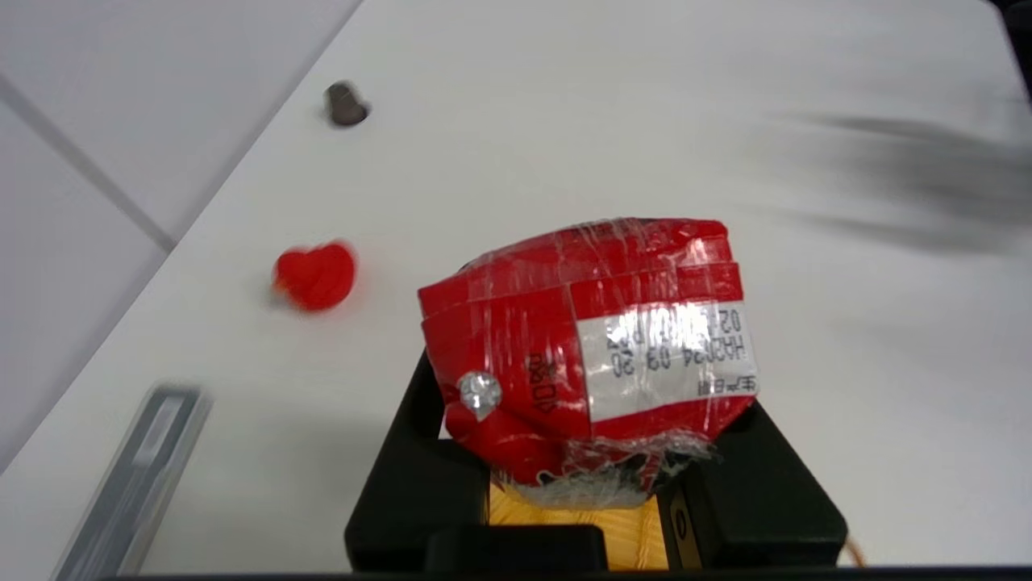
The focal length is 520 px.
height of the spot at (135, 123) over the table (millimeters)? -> 69 mm
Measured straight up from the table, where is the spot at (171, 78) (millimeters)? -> 73 mm
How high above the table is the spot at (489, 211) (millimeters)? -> 0 mm
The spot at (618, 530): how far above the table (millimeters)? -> 19 mm
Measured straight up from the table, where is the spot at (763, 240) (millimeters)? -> 0 mm
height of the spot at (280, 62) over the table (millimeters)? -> 21 mm
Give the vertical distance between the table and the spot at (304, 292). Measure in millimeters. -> 25 mm
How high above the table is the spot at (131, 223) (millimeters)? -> 26 mm
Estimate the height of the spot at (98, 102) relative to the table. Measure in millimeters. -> 93 mm
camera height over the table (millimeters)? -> 285 mm
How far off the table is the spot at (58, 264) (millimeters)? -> 46 mm
